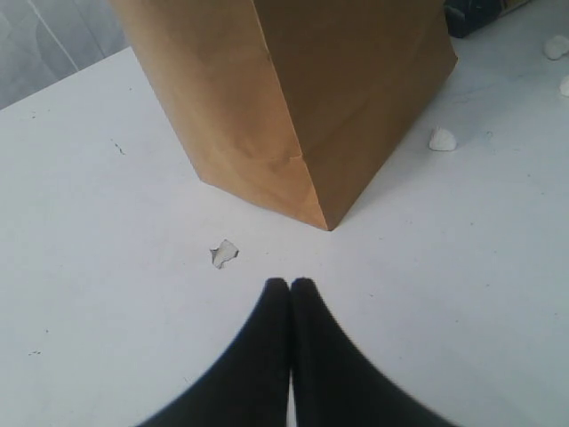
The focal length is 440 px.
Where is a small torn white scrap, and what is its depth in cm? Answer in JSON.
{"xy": [228, 251], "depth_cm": 31.7}
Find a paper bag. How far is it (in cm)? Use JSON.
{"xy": [289, 98], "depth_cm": 23.8}
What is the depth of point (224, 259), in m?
0.313
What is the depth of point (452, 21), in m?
0.434
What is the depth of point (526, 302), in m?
0.238
